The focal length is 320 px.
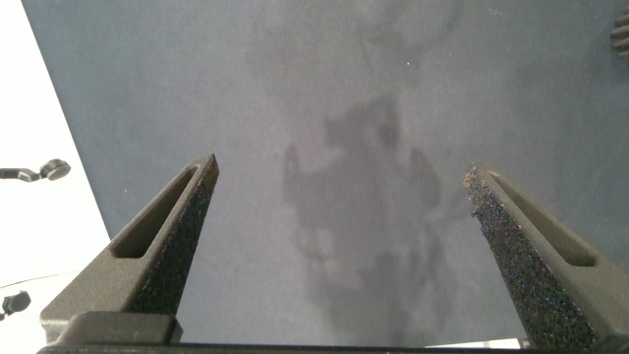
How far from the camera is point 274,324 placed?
1.053ft

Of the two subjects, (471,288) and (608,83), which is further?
(471,288)

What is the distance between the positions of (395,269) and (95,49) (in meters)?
0.34

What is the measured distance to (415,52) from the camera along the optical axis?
248 millimetres

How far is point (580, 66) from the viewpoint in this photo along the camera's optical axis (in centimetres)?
23.5

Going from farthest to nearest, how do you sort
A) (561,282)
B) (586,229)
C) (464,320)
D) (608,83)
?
(464,320), (586,229), (608,83), (561,282)

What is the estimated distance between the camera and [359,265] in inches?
11.58

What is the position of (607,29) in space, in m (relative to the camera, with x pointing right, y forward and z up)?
(0.210, 0.227, 0.105)

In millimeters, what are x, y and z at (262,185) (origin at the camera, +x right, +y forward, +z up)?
(-47, 290, -8)

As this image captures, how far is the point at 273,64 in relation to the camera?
0.870 ft

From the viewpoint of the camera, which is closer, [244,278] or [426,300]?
[426,300]

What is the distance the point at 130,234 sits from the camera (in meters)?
0.08

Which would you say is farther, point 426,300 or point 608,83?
point 426,300

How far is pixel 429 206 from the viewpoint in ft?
0.90

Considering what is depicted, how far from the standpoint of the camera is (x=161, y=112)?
0.943 ft

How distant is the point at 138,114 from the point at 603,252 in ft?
1.37

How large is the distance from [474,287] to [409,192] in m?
0.11

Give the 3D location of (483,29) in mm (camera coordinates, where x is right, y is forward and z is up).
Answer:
(127, 238, 111)

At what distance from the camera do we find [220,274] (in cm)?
31.8

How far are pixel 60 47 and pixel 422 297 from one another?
40.1 centimetres

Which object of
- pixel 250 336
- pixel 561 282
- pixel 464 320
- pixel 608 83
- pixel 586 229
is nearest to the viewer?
pixel 561 282

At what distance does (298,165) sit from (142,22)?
0.599 ft

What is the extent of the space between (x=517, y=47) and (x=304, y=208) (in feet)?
0.69
